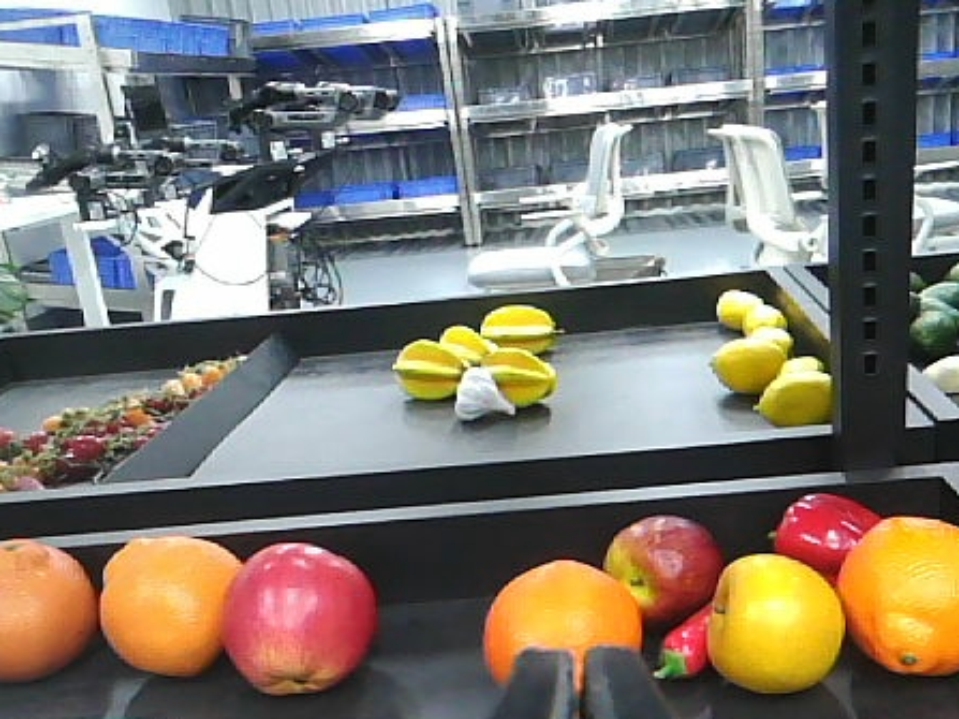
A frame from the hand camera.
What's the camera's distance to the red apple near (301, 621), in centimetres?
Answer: Maybe 66 centimetres.
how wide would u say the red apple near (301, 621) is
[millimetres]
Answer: 94 millimetres, roughly.
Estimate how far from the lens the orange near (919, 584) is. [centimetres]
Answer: Looks like 62 centimetres.
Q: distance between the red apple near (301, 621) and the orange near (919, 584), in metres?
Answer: I get 0.37 metres.
